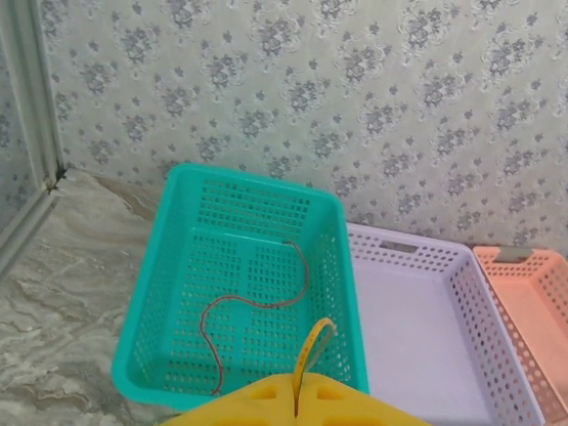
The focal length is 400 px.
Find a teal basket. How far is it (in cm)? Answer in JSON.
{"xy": [224, 222], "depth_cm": 64.8}
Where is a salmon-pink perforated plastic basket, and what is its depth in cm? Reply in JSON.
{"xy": [558, 327], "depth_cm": 73.0}
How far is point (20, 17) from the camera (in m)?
0.493
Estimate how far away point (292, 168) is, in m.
0.657
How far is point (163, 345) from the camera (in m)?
0.504
